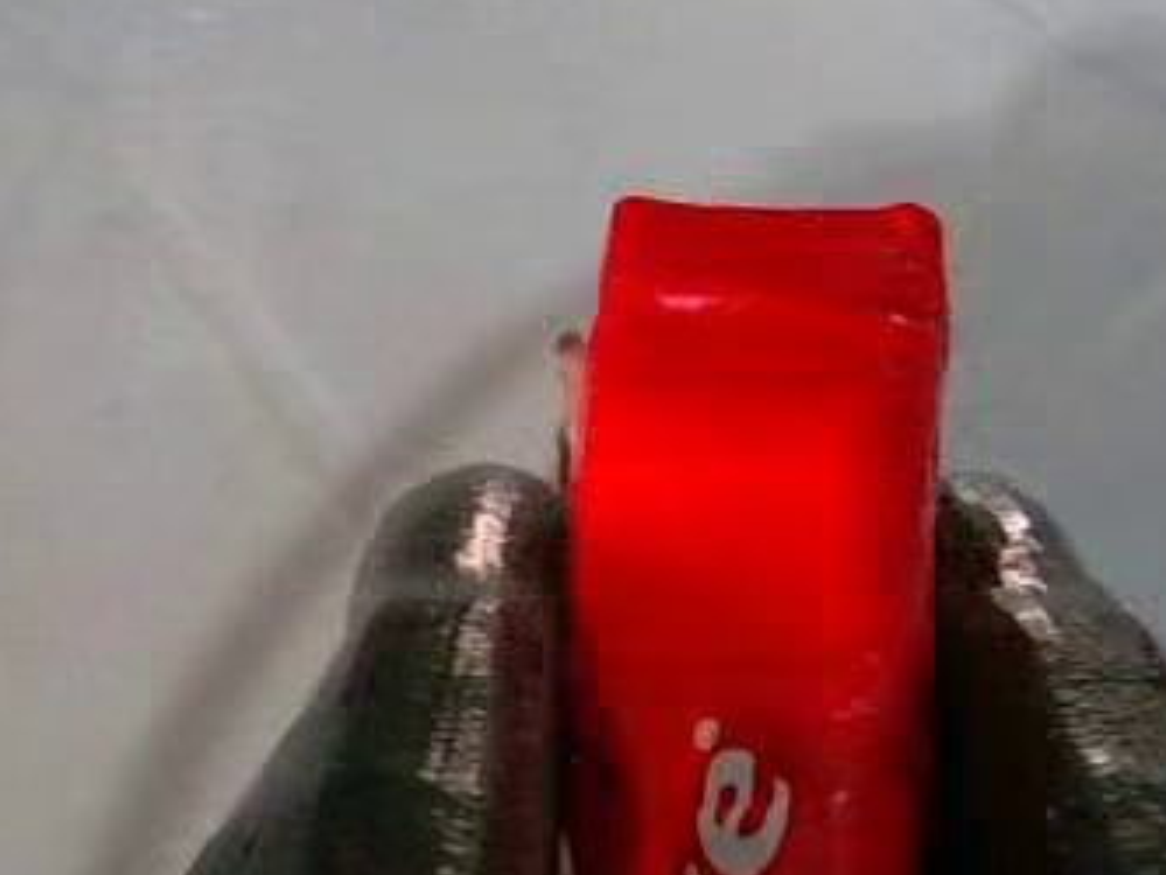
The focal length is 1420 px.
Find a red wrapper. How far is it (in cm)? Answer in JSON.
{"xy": [751, 575], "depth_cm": 7.9}
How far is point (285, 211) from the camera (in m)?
0.160
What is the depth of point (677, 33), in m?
0.184
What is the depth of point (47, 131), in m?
0.170
